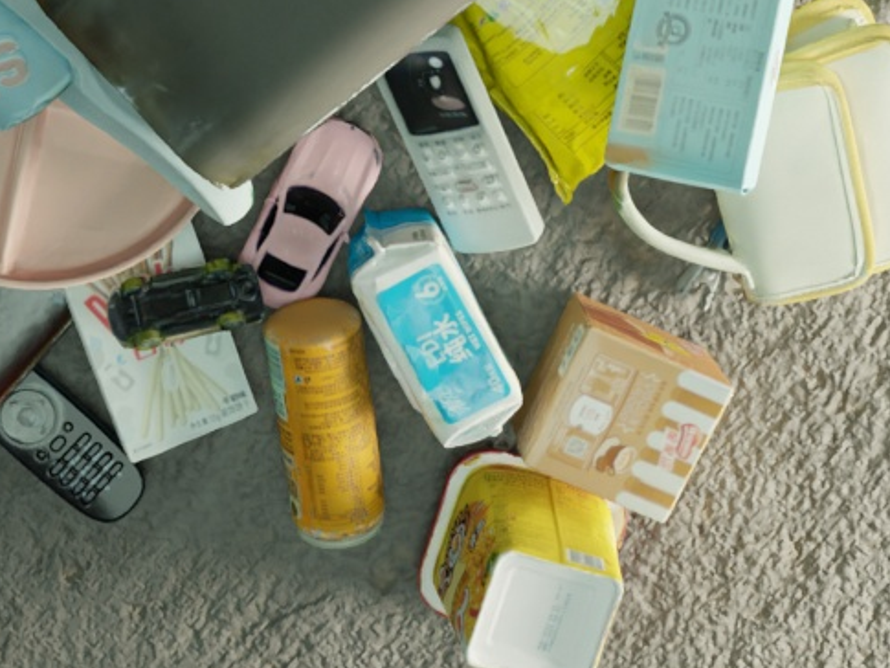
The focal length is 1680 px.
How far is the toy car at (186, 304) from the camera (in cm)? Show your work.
Opposite edges: (108, 321), (260, 285)
Real size across the view ≈ 9.1 cm
Apparent size = √((260 − 108)² + (321 − 285)²) = 156 px
Distance = focal length × real size ÷ apparent size = 1680 × 9.1 ÷ 156 = 98.0 cm
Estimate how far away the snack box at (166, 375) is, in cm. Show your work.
Opposite edges: (134, 265), (200, 437)
Real size across the view ≈ 11.1 cm
Apparent size = √((200 − 134)² + (437 − 265)²) = 184 px
Distance = focal length × real size ÷ apparent size = 1680 × 11.1 ÷ 184 = 101.3 cm
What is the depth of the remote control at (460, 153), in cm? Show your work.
Opposite edges: (421, 43), (511, 251)
Real size across the view ≈ 13.1 cm
Apparent size = √((511 − 421)² + (251 − 43)²) = 227 px
Distance = focal length × real size ÷ apparent size = 1680 × 13.1 ÷ 227 = 97.0 cm
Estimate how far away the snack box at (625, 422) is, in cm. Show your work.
Opposite edges: (534, 372), (704, 450)
Real size across the view ≈ 11.2 cm
Apparent size = √((704 − 534)² + (450 − 372)²) = 187 px
Distance = focal length × real size ÷ apparent size = 1680 × 11.2 ÷ 187 = 100.6 cm
